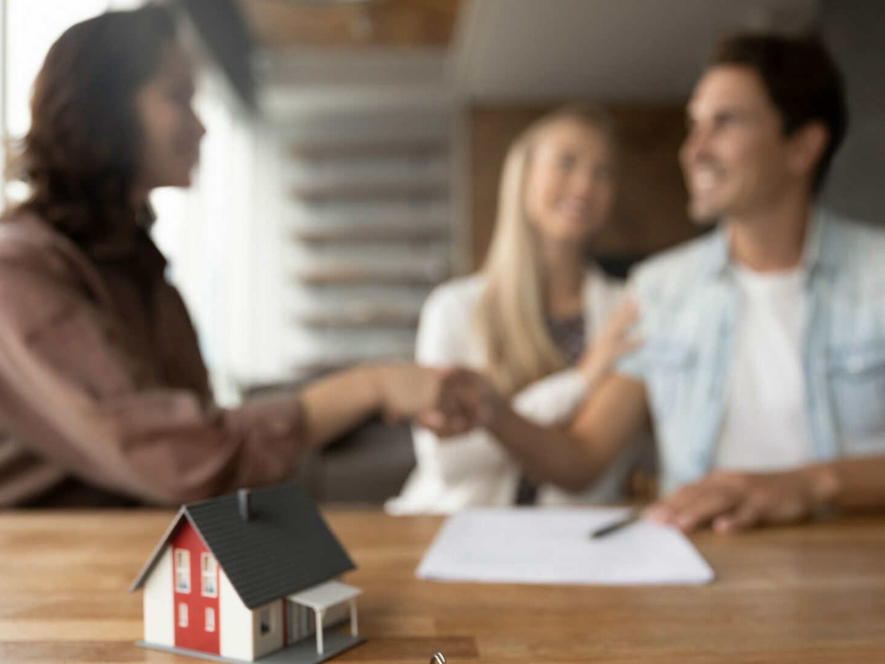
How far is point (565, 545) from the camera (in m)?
0.80
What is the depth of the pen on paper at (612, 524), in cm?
89.2
